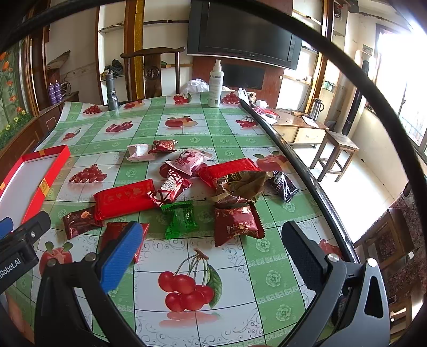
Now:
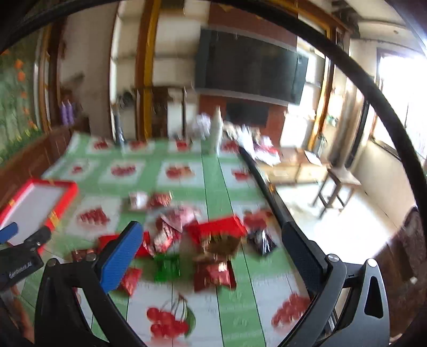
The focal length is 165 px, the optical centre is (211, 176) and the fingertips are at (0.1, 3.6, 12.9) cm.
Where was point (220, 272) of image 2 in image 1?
[245, 215]
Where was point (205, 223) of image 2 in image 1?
[217, 165]
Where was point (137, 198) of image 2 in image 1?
[137, 147]
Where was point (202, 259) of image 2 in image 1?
[222, 199]
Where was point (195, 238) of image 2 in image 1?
[208, 181]
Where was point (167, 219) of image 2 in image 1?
[173, 163]
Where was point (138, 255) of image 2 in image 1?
[142, 207]
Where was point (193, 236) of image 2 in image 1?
[205, 179]
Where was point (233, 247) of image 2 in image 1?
[257, 183]
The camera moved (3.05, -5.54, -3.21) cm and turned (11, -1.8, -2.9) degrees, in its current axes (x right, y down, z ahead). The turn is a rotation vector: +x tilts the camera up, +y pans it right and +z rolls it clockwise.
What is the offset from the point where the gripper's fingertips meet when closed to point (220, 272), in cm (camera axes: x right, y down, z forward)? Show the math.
Match in image 1: (245, 215)
Lens distortion: significant, but it mostly cancels in the depth
Corrected for the turn = (245, 215) rotated by (-11, 1.8, 2.9) degrees = (250, 253)
Parallax in x = 250 - 220 = 30 px
Pixels from centre = 250 - 211 = 39 px
Depth = (focal length * move right - pixels from centre * move ahead) / parallax = (165 * 3.05 - 39 * (-3.21)) / 30 = (503.25 - (-125.19)) / 30 = 628.44 / 30 = 20.9 cm
Right of the camera ~ 1.3 cm
Down from the camera ~ 13.9 cm
Offset = (right, down, depth) - fingertips = (1.3, 13.9, 20.9) - (0.1, 3.6, 12.9) = (1.2, 10.3, 8.0) cm
Between the fingers? no
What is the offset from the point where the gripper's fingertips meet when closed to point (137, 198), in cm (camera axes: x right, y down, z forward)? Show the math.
Match in image 1: (137, 147)
Lens distortion: too large to triangulate
Depth by eye ~ 33.9 cm
Right of the camera ~ -16.5 cm
Down from the camera ~ 5.0 cm
Offset = (right, down, depth) - fingertips = (-16.5, 5.0, 33.9) - (0.1, 3.6, 12.9) = (-16.6, 1.4, 21.0) cm
Between the fingers? no
